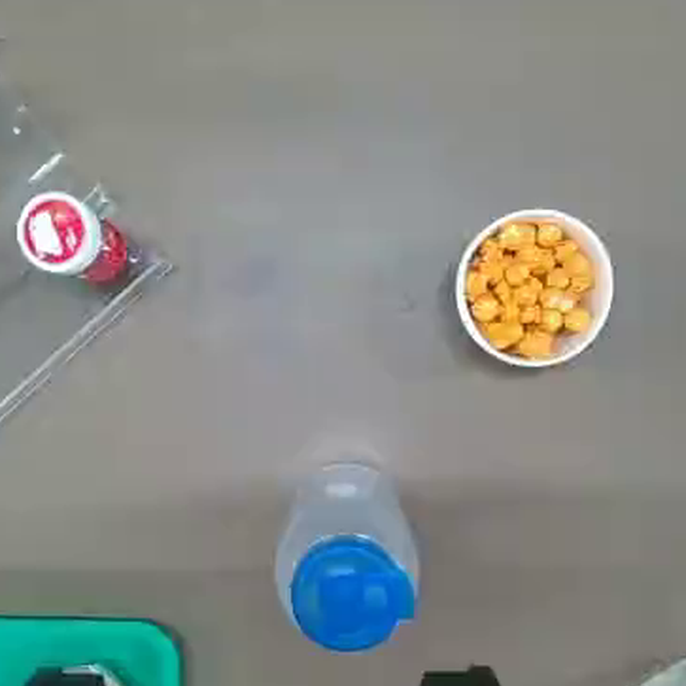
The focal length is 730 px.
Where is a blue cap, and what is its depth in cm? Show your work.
Position in the image: (352, 594)
Endpoints: (306, 553), (388, 636)
Apparent size = √((388 − 306)² + (636 − 553)²) = 117 px
Actual size ≈ 6.4 cm
Depth = focal length × actual size ÷ apparent size = 730 × 6.4 ÷ 117 = 39.9 cm
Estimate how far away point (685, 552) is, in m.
0.637
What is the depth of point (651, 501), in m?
0.632
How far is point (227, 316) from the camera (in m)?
0.624
